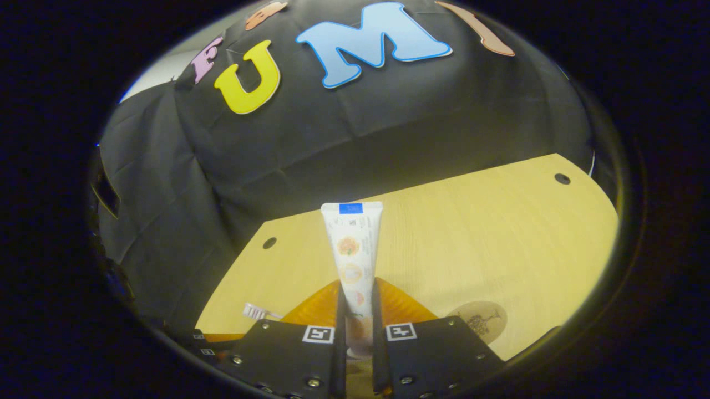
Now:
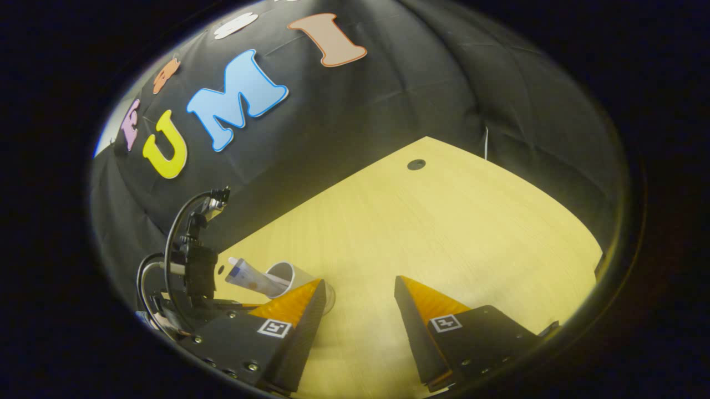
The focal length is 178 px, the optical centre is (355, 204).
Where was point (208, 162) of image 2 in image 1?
[307, 100]
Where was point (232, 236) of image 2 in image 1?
[302, 201]
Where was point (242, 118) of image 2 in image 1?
[382, 58]
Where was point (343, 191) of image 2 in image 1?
[487, 183]
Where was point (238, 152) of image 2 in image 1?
[360, 95]
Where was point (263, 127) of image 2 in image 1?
[408, 75]
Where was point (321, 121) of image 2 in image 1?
[480, 96]
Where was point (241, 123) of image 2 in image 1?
[378, 62]
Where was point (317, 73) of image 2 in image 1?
[478, 48]
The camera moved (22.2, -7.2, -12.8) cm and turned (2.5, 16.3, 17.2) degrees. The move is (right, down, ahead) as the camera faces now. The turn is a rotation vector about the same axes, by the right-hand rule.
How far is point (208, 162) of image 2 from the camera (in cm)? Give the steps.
In image 1: (307, 100)
Lens distortion: too large to triangulate
Estimated depth: about 47.1 cm
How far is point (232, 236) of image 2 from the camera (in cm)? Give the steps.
In image 1: (302, 201)
Lens distortion: too large to triangulate
Estimated depth: about 65.8 cm
